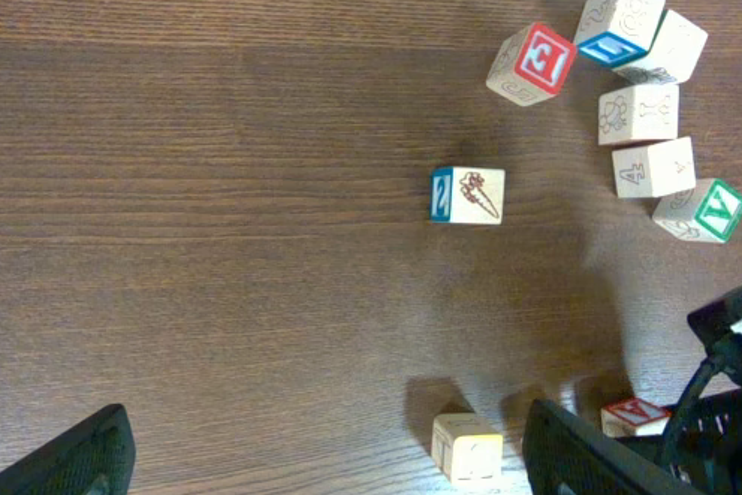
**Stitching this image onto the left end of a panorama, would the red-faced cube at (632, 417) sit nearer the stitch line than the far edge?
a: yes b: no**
a

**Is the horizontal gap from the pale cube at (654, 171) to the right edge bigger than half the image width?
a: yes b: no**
b

